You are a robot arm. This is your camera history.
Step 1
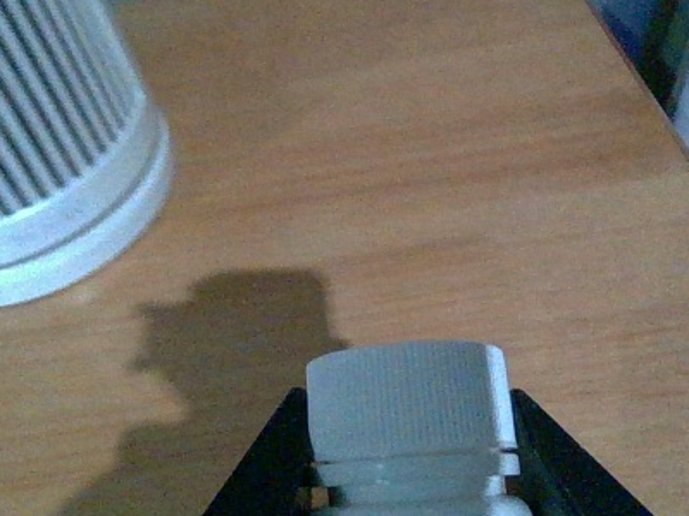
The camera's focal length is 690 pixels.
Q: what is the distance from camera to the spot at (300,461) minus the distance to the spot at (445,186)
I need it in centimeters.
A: -15.8
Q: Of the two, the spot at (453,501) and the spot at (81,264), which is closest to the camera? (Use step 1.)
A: spot at (453,501)
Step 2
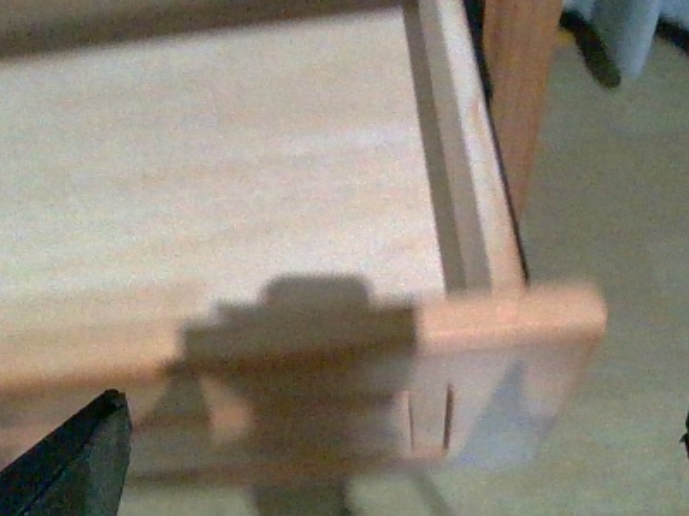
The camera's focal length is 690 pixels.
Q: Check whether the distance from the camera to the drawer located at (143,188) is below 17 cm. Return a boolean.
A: False
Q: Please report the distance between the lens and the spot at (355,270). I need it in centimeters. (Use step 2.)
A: 31.6
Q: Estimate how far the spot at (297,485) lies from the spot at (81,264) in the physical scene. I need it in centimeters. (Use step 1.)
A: 16.8
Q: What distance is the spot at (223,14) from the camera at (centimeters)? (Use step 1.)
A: 32.3
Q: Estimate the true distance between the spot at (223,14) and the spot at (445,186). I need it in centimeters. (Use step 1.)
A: 15.2
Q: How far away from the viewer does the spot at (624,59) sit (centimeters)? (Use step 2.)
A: 72.8
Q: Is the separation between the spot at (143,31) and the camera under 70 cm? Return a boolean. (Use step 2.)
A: True
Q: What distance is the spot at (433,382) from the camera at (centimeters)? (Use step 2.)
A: 19.6
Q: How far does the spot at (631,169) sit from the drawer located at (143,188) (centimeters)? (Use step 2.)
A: 52.5
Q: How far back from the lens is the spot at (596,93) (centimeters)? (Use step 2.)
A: 75.5
